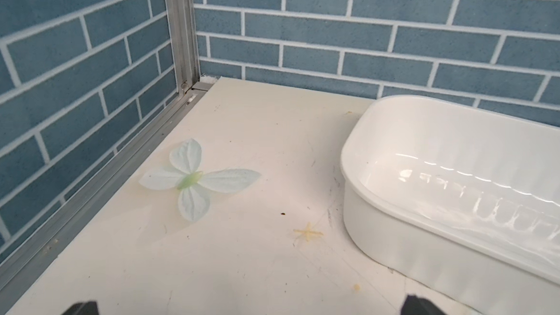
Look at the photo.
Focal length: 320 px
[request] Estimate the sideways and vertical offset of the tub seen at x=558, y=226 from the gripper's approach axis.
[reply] The gripper should go 265 mm to the right and 110 mm down.
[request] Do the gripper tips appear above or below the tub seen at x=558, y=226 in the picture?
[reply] In the picture, the gripper tips are below the tub seen at x=558, y=226.
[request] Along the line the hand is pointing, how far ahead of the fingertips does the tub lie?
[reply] Roughly 145 mm ahead of the tips.
